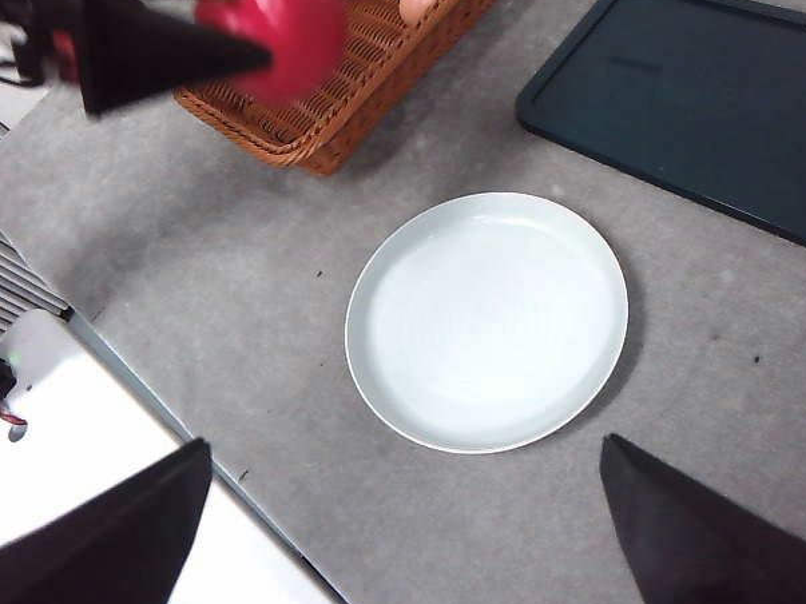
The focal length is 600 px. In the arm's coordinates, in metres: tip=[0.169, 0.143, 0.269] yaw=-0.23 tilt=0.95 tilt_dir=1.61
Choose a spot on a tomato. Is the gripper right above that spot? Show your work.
Tomato: pixel (277, 32)
Where the gripper would land: (568, 587)
Error right in the picture ≈ -0.082 m
Error up in the picture ≈ 0.225 m
Picture right, in the arm's axes = (cos(yaw), sin(yaw)) = (cos(-0.23), sin(-0.23)) = (0.974, -0.228)
Picture up, in the arm's axes = (-sin(yaw), cos(yaw)) = (0.228, 0.974)
Move = error right × picture right + error up × picture up = -0.082 × (0.974, -0.228) + 0.225 × (0.228, 0.974) = (-0.029, 0.238) m
Goal = tip + move = (0.169, 0.143) + (-0.029, 0.238) = (0.140, 0.381) m
Distance to move = √((-0.029)² + 0.238²) = 0.240 m
Lined up (within 0.02 m)? 0.240 ≥ 0.02, so no
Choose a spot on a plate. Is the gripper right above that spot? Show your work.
Plate: pixel (488, 320)
Where the gripper would land: (568, 587)
Error right in the picture ≈ -0.030 m
Error up in the picture ≈ 0.162 m
Picture right, in the arm's axes = (cos(yaw), sin(yaw)) = (cos(-0.23), sin(-0.23)) = (0.974, -0.228)
Picture up, in the arm's axes = (-sin(yaw), cos(yaw)) = (0.228, 0.974)
Move = error right × picture right + error up × picture up = -0.030 × (0.974, -0.228) + 0.162 × (0.228, 0.974) = (0.008, 0.165) m
Goal = tip + move = (0.169, 0.143) + (0.008, 0.165) = (0.177, 0.308) m
Distance to move = √(0.008² + 0.165²) = 0.165 m
Lined up (within 0.02 m)? 0.165 ≥ 0.02, so no
